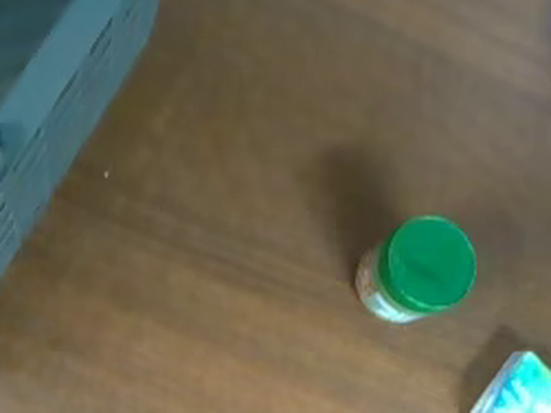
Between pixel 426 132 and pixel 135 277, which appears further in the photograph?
pixel 426 132

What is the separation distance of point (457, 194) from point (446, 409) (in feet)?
0.589

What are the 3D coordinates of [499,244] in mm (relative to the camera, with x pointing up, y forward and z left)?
(-33, 600, -193)

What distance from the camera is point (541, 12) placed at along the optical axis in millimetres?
679

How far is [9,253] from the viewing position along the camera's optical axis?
1.601ft

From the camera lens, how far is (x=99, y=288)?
0.536m

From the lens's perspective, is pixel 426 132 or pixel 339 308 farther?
pixel 426 132

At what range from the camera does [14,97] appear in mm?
280

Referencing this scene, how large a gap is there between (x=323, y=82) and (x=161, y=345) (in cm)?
25.7

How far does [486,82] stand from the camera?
64.5cm

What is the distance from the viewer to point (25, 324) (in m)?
0.520

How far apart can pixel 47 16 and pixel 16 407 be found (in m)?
0.294

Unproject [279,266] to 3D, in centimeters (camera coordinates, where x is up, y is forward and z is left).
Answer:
(-4.7, 56.2, -0.5)

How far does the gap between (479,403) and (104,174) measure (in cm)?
34.2

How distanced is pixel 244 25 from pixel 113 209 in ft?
0.643

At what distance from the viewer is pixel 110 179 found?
0.560 m

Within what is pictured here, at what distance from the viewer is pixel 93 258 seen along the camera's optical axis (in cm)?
54.1

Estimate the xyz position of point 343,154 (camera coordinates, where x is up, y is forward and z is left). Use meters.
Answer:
(0.044, 0.599, -0.058)

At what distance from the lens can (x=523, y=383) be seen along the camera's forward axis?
53.9 cm

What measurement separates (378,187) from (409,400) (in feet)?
0.569

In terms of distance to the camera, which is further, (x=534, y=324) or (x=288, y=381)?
(x=534, y=324)
